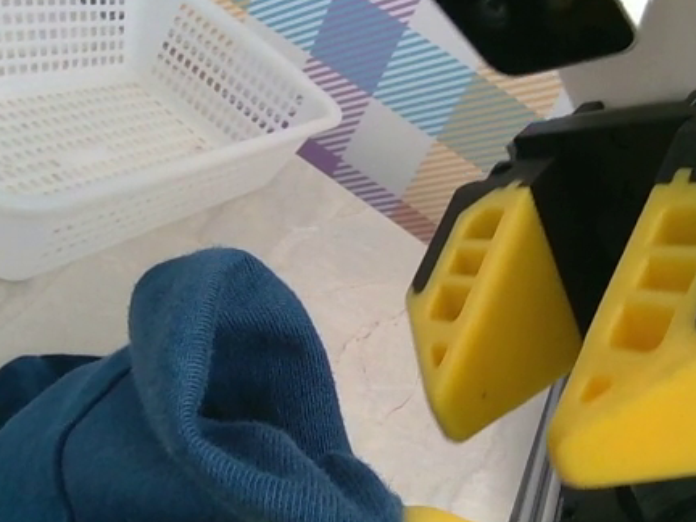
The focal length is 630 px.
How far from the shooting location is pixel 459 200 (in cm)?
17.3

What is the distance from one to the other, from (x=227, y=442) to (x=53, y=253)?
0.396 meters

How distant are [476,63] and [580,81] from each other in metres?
0.525

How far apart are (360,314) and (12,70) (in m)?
0.372

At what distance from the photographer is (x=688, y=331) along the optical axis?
0.106 meters

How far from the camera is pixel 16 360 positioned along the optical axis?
37.1 centimetres

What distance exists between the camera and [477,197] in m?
0.168

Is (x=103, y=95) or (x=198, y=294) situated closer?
(x=198, y=294)

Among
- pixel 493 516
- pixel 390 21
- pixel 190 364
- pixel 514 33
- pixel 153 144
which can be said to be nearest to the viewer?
pixel 190 364

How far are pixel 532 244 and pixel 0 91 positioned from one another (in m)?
0.557

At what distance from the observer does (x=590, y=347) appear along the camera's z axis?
0.119 metres

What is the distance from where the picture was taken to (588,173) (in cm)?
16.6

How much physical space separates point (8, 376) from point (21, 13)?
0.351 m

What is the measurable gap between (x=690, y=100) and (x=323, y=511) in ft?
0.450

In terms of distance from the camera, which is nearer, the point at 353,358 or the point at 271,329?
the point at 271,329

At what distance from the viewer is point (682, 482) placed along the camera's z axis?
0.369 metres

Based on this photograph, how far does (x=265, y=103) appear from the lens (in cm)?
63.0

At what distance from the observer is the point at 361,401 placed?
486 millimetres

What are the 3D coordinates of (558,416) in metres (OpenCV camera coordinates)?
(0.040, 0.029, 0.115)

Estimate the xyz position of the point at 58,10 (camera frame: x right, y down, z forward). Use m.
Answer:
(-0.255, -0.222, 0.594)

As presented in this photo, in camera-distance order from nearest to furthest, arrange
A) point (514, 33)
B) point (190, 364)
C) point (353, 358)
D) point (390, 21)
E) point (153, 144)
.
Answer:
1. point (190, 364)
2. point (514, 33)
3. point (353, 358)
4. point (153, 144)
5. point (390, 21)

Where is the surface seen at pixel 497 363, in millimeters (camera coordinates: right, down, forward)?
(36, 25, 149)
